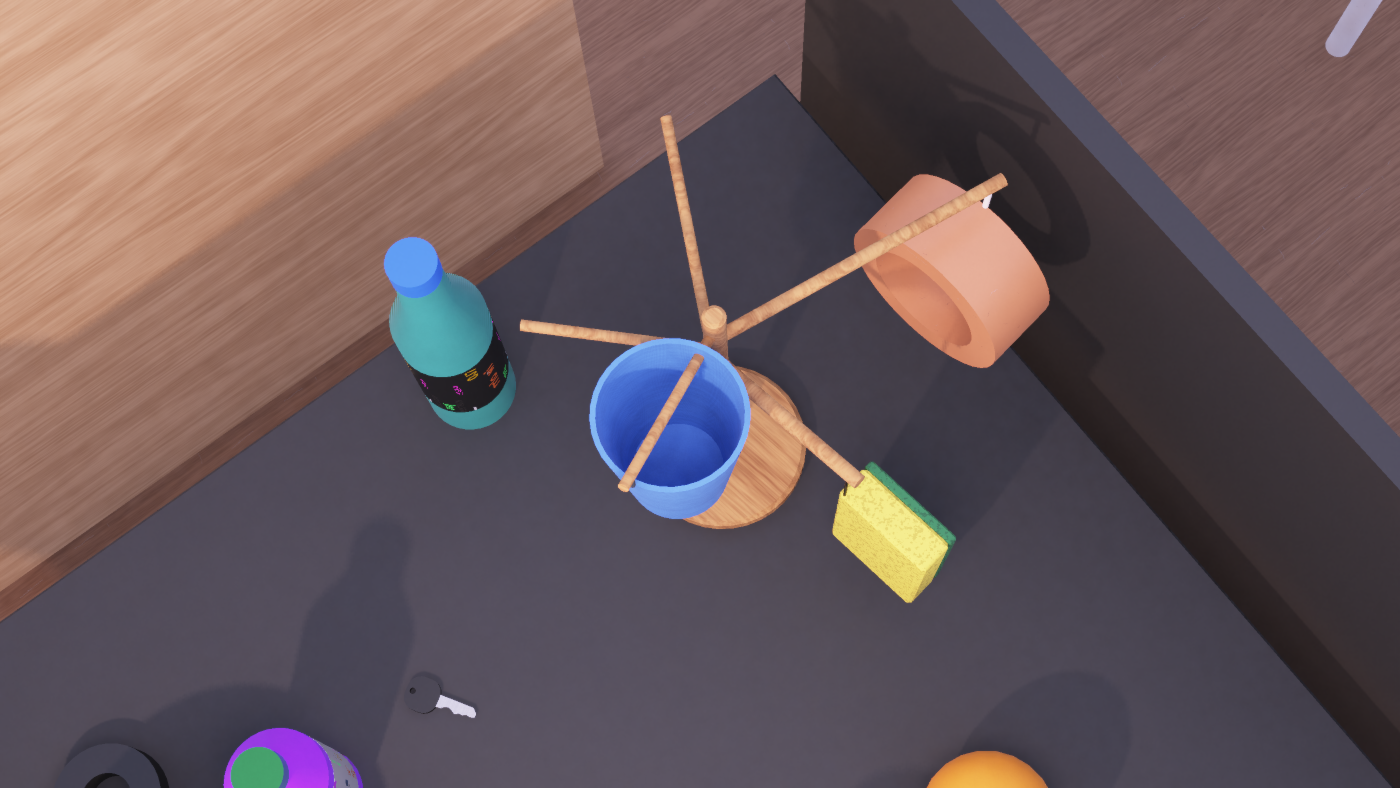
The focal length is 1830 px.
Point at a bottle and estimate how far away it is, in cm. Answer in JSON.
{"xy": [447, 338], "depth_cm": 108.7}
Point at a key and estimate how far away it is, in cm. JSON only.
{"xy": [432, 698], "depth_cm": 117.9}
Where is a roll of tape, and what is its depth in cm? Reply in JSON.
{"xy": [961, 267], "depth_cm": 103.9}
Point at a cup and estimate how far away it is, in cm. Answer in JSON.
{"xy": [687, 433], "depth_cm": 107.4}
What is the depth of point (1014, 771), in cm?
109.3
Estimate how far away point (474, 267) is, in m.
2.05
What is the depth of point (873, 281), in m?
1.14
